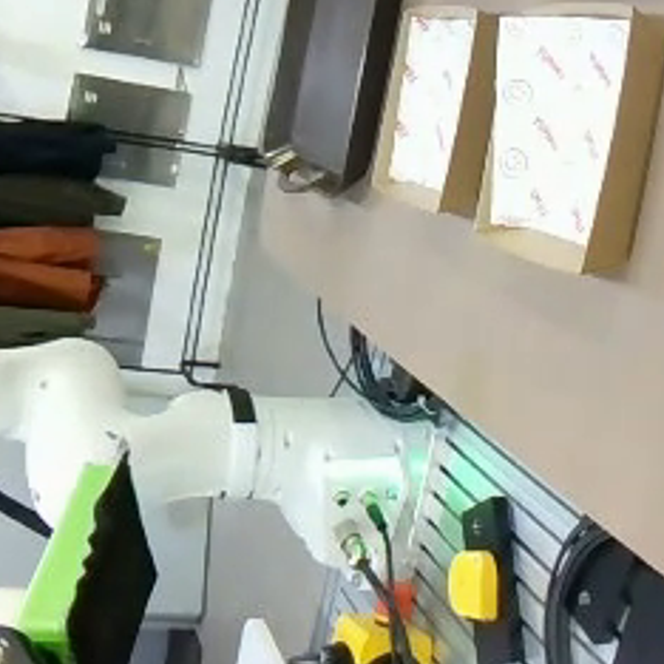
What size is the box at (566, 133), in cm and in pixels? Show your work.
True span ≈ 15.0 cm
Opposite edges: (544, 264), (589, 7)
Span in pixels = √((589 − 544)² + (264 − 7)²) = 261 px
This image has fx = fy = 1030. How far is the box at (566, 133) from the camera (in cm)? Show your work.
Depth = focal length × true span ÷ span in pixels = 1030 × 15.0 ÷ 261 = 59.2 cm
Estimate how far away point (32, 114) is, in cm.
390.6
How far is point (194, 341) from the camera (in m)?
4.297
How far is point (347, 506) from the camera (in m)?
1.035
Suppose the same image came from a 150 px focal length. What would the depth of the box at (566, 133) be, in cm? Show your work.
Depth = focal length × true span ÷ span in pixels = 150 × 15.0 ÷ 261 = 8.6 cm
